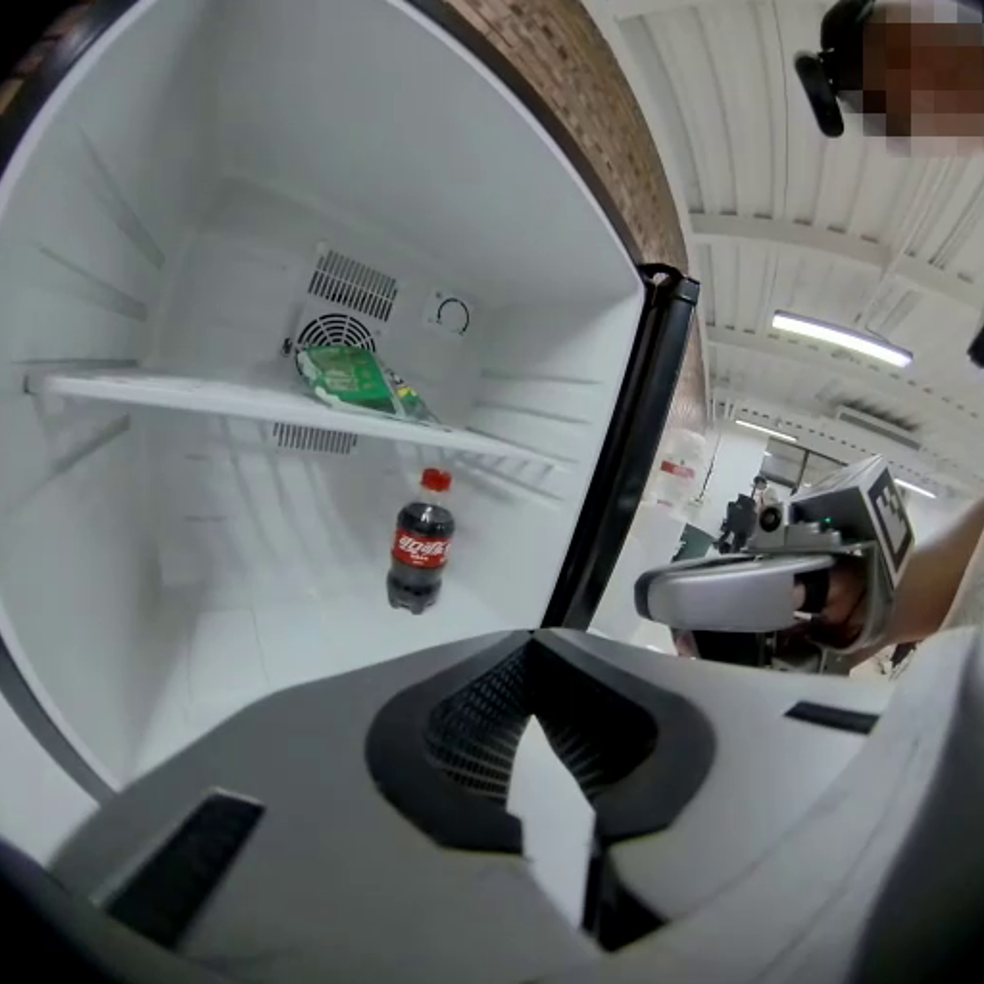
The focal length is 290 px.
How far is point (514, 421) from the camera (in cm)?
32.0
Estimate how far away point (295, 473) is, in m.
0.247
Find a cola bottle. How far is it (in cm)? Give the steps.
Position in the image: (423, 523)
Edges: (397, 534), (446, 546)
Span in pixels = √((446 − 397)² + (546 − 534)²) = 50 px
Physical span ≈ 4.9 cm
Depth = focal length × physical span / span in pixels = 290 × 4.9 / 50 = 28.4 cm
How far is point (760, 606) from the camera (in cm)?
10.1
